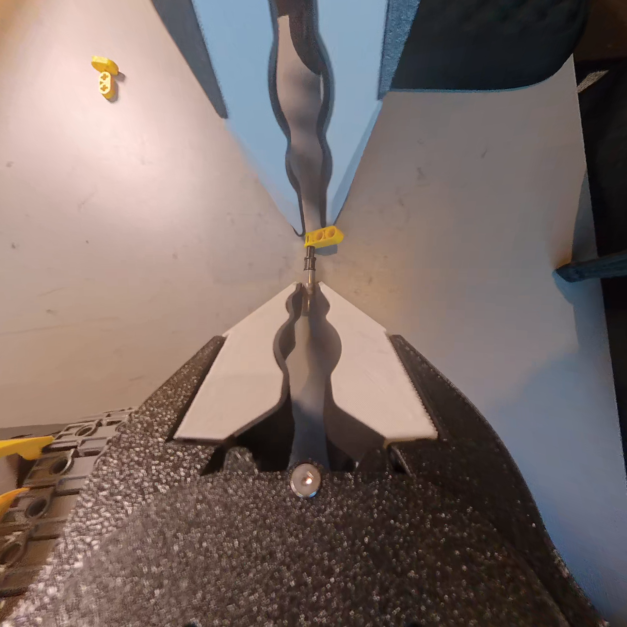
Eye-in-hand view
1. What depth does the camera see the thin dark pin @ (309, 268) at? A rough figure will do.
~6 in
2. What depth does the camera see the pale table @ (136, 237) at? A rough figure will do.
~6 in
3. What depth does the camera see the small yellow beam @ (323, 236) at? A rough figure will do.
~6 in
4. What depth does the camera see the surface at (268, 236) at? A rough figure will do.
~6 in
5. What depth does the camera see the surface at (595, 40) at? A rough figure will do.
~10 in
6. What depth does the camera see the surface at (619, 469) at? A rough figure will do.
~6 in
